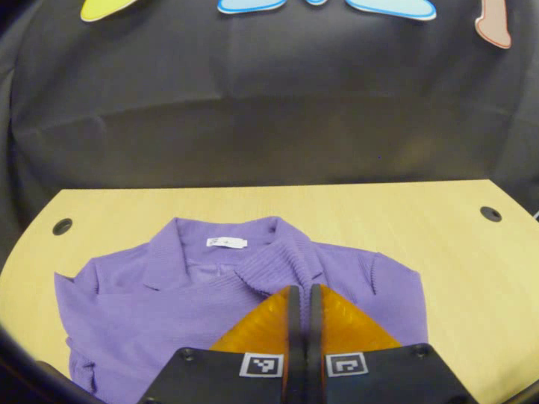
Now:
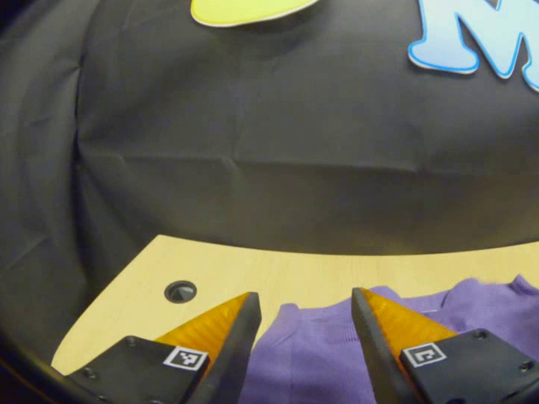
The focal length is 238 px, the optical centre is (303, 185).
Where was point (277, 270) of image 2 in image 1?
[131, 204]
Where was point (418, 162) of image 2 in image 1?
[228, 93]
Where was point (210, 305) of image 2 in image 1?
[80, 236]
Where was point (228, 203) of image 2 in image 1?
[102, 153]
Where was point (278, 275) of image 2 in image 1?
[130, 208]
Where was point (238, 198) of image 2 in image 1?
[107, 147]
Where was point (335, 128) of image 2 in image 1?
[160, 76]
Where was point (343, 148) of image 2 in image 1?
[166, 91]
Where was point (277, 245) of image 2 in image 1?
[137, 185]
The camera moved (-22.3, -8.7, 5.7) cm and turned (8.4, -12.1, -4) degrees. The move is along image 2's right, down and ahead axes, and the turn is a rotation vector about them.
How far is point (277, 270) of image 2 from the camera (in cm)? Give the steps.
Match in image 1: (131, 204)
Lens distortion: too large to triangulate
Depth by eye ≈ 38.3 cm
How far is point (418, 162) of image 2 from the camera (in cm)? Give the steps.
Match in image 1: (228, 93)
Lens distortion: too large to triangulate
Depth by eye ≈ 35.6 cm
